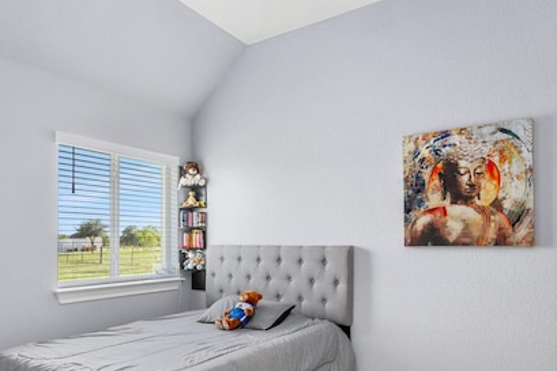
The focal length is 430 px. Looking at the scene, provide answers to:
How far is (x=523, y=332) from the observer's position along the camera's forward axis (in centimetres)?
254

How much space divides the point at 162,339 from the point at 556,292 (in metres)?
2.45

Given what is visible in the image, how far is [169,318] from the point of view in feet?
11.2

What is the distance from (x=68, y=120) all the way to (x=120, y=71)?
22.3 inches

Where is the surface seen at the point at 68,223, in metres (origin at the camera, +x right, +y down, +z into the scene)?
(-1.62, 0.30, 3.39)

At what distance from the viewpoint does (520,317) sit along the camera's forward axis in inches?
101

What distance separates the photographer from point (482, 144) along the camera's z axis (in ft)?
9.04

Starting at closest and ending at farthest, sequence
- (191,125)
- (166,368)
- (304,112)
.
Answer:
1. (166,368)
2. (304,112)
3. (191,125)

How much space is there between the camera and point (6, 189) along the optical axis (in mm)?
2989

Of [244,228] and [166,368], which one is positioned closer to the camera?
[166,368]

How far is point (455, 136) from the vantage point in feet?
9.40

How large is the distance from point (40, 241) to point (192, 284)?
1551 millimetres

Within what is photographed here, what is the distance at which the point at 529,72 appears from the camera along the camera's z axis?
8.76 feet

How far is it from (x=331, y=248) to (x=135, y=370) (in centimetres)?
170

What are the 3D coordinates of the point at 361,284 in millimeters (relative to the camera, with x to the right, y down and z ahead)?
(642, 767, 3218)

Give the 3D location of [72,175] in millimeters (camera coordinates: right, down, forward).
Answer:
(-1610, -66, 3453)

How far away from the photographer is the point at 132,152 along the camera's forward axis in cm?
388

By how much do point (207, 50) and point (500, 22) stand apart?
2.35 m

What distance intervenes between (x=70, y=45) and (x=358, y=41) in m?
2.13

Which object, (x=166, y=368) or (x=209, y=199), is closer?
(x=166, y=368)

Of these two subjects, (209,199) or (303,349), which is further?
(209,199)

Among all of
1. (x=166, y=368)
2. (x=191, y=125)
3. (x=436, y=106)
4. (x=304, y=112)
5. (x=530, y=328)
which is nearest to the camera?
(x=166, y=368)

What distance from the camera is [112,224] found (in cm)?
375
